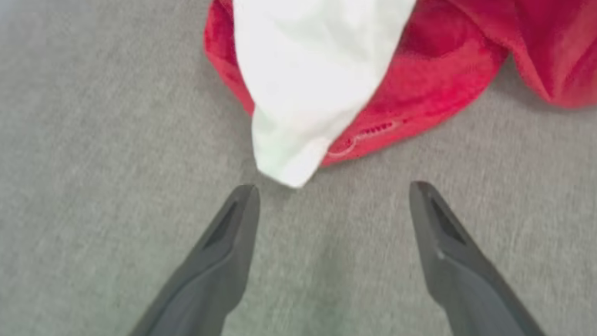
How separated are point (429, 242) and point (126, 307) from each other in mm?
138

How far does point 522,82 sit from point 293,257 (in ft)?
0.462

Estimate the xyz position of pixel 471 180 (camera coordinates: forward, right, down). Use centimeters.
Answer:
(16.5, 7.7, 0.6)

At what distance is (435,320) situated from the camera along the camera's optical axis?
14.9 centimetres

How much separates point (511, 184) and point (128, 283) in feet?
0.564

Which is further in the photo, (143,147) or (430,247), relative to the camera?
(143,147)

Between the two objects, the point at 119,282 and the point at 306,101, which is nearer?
the point at 306,101

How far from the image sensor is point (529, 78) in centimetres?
17.0

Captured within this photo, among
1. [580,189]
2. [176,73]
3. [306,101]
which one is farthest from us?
[176,73]

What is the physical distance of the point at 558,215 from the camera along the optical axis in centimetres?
15.7

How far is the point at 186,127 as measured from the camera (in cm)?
19.8

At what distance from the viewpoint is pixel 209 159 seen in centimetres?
18.9

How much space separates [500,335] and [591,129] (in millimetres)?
157

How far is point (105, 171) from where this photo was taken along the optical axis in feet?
0.650

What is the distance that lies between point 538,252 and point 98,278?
0.188m

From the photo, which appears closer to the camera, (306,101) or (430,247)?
(430,247)

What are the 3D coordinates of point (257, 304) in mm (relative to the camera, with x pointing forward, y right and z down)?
(160, -16, 54)

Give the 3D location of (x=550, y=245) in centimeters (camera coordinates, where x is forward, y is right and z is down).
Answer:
(15.3, 10.6, 3.3)

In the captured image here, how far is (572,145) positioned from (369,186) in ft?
0.326

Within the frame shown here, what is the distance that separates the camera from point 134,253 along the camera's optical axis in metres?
0.179

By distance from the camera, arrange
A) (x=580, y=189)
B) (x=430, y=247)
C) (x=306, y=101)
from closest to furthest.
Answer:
(x=430, y=247) → (x=306, y=101) → (x=580, y=189)

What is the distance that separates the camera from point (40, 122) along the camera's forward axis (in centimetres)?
22.1

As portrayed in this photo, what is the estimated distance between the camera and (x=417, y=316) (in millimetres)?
150
